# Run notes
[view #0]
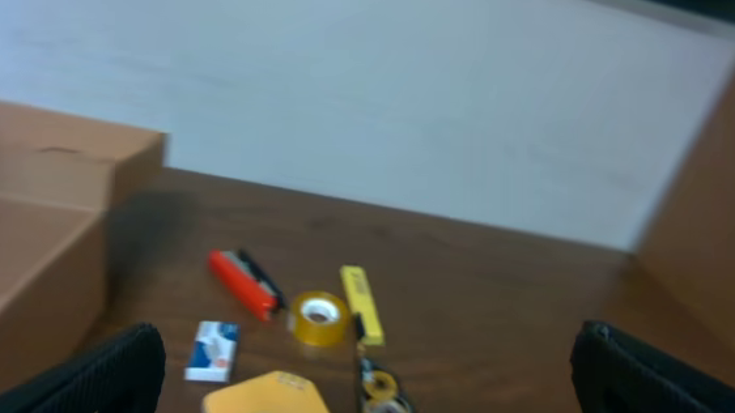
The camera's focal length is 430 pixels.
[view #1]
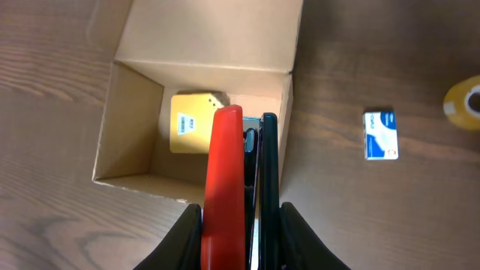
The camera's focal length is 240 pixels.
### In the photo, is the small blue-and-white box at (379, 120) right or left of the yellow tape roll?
left

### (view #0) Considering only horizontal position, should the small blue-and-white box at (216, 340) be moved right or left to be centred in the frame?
right

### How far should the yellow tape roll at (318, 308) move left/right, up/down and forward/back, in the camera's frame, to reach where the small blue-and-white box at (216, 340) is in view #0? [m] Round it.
0.08 to the left, 0.01 down and 0.07 back

